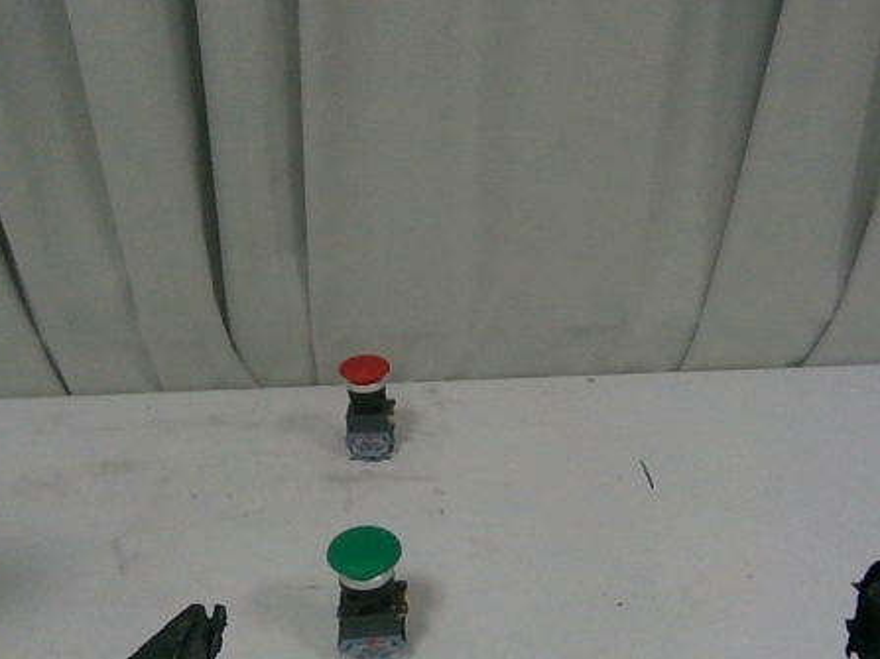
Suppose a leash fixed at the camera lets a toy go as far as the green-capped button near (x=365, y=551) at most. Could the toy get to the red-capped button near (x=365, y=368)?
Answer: No
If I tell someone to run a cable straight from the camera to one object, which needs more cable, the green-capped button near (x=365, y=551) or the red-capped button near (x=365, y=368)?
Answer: The red-capped button
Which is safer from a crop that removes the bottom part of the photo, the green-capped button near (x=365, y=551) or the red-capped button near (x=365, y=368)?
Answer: The red-capped button
